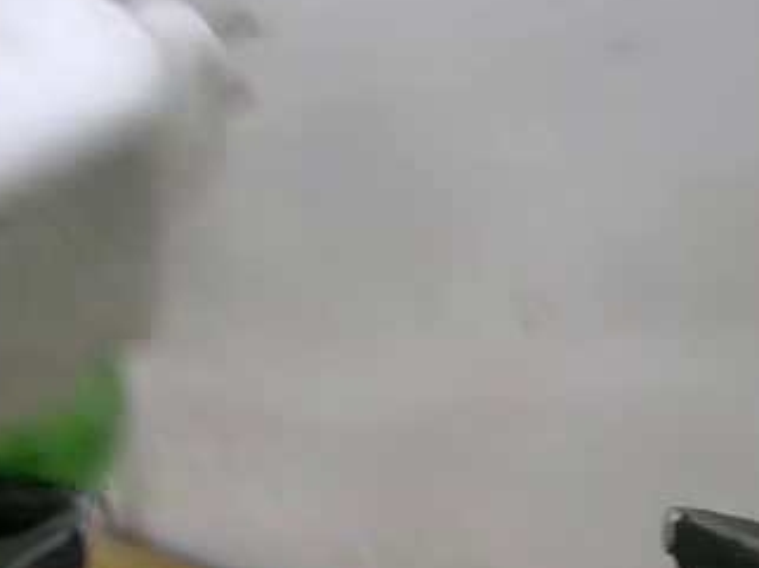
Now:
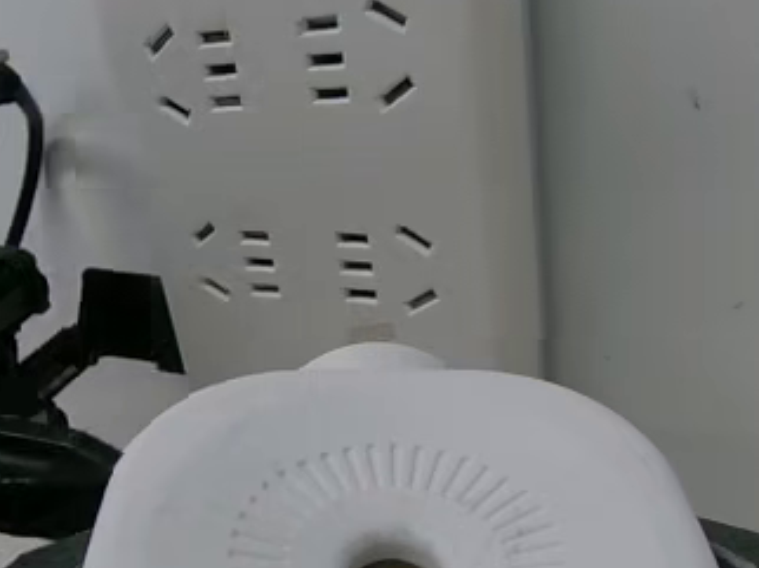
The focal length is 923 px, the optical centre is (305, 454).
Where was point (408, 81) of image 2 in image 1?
out of view
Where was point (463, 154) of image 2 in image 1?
out of view
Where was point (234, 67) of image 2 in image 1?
out of view
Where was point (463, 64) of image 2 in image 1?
out of view
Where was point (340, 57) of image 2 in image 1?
out of view
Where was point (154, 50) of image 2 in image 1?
out of view
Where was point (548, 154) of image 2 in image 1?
out of view
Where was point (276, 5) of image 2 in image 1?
out of view
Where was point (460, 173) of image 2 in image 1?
out of view
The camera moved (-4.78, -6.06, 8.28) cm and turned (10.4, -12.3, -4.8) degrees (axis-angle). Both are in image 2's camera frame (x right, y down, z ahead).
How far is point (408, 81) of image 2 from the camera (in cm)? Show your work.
In image 1: out of view, so can't triangulate
Depth ≈ 16.4 cm
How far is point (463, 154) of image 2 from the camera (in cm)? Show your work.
In image 1: out of view, so can't triangulate
Depth ≈ 17.0 cm
